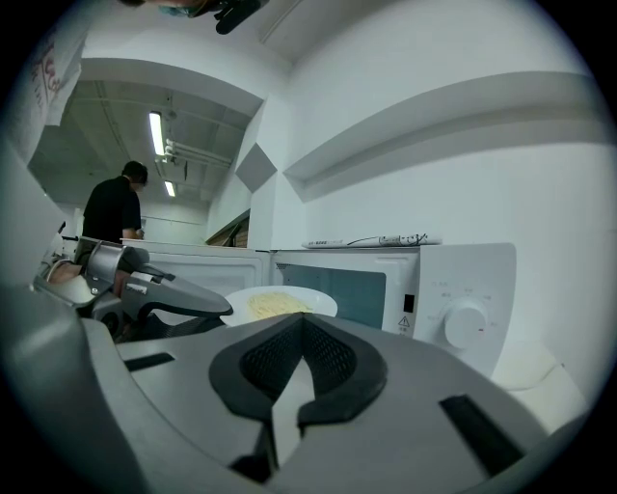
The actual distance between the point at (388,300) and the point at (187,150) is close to three hundred fifty-two centimetres.
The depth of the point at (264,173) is eighty-five centimetres.
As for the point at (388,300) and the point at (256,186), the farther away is the point at (256,186).
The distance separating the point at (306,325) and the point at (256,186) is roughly one hundred eight centimetres.
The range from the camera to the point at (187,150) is two hundred one centimetres.
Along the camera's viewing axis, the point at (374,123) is forty-two centimetres out.
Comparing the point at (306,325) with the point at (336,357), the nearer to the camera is the point at (336,357).
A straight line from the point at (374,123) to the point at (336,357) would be sixty-six centimetres long.
